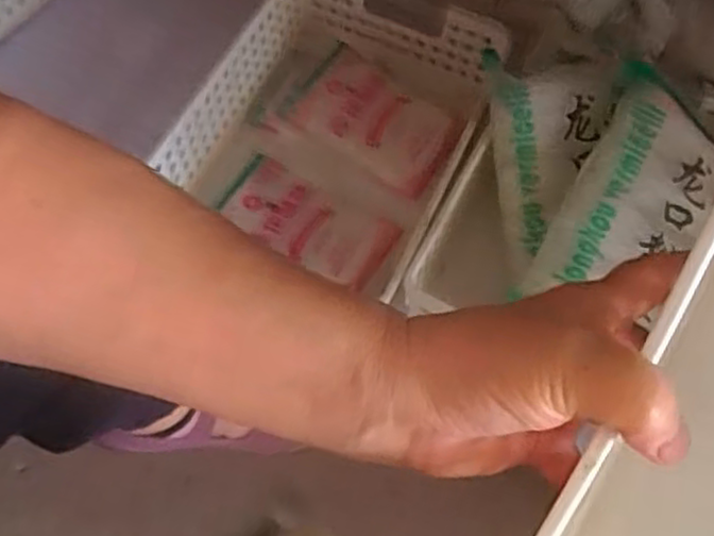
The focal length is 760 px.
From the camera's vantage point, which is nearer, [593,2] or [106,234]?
[106,234]

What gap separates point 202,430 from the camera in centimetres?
70.2

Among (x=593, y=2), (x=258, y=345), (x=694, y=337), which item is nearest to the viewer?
(x=258, y=345)

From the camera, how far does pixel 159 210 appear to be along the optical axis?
10.80 inches

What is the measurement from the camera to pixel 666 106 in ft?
1.824

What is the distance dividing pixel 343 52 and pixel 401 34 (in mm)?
55

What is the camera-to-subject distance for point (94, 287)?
0.264m

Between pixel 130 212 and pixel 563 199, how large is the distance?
37.2cm

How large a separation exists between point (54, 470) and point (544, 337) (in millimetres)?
613

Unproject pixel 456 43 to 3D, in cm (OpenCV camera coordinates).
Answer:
(8.9, -20.0, 67.6)

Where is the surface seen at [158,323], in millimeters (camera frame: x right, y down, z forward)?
(-67, 19, 263)

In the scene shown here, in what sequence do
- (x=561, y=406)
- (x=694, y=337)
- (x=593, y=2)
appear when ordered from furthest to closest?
(x=593, y=2)
(x=694, y=337)
(x=561, y=406)

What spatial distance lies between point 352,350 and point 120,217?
0.303 ft

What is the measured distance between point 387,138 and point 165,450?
349mm

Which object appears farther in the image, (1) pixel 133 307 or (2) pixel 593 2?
(2) pixel 593 2

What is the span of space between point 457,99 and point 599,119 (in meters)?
0.173

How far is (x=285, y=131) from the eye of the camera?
679mm

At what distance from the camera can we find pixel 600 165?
551 millimetres

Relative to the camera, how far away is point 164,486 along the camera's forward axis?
2.367 feet

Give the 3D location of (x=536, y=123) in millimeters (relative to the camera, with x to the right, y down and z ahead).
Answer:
(135, -108, 567)

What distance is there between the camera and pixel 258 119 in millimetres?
683

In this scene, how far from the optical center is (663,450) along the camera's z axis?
223 mm

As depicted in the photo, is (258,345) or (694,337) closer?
(258,345)
